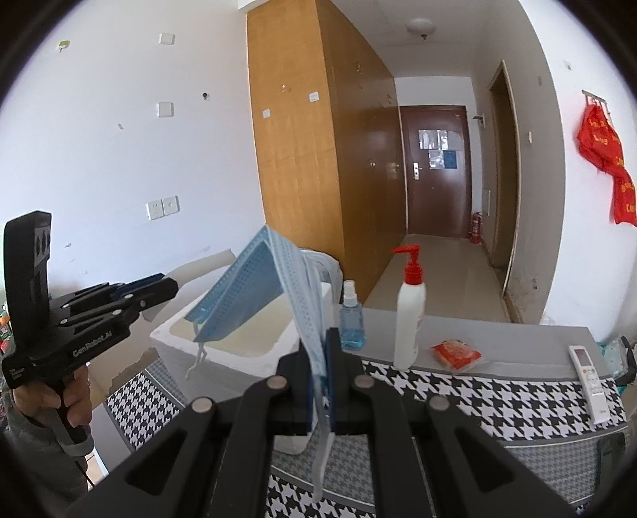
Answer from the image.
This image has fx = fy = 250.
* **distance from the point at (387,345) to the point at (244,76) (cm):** 181
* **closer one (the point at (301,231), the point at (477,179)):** point at (301,231)
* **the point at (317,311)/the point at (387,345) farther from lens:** point at (387,345)
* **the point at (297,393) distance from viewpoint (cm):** 7
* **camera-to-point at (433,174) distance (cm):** 313
